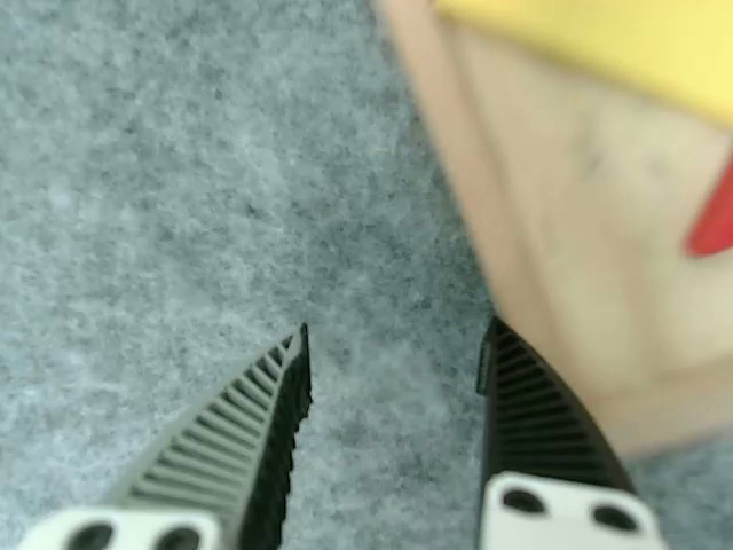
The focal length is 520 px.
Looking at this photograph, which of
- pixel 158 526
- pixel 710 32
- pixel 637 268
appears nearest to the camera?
pixel 158 526

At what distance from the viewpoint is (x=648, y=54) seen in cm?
11.5

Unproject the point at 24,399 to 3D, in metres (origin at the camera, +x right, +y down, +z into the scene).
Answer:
(-0.089, 0.032, 0.136)

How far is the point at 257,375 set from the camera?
10.7cm

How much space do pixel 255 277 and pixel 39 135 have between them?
5.8 cm

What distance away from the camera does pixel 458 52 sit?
11.7 cm

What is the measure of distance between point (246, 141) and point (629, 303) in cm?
10.4

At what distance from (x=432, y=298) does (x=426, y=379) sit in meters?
0.023

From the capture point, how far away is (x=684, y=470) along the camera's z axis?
150 millimetres

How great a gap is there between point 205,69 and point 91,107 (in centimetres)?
2.7

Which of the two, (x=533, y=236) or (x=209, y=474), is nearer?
(x=209, y=474)

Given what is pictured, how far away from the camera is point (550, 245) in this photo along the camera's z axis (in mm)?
130

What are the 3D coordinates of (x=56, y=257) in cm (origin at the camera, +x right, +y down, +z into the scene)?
(-7.5, -0.5, 12.7)

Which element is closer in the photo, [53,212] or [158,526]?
[158,526]

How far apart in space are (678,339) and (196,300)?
12.6 cm

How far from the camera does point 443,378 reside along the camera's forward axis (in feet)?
0.456

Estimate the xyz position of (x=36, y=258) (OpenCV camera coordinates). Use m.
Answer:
(-0.080, -0.005, 0.126)

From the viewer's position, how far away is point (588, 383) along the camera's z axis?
140mm

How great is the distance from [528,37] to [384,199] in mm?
48

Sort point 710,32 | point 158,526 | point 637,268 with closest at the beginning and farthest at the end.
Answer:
point 158,526, point 710,32, point 637,268

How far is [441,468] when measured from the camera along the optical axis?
0.146 metres

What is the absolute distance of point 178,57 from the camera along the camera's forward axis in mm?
116

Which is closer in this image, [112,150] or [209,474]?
[209,474]
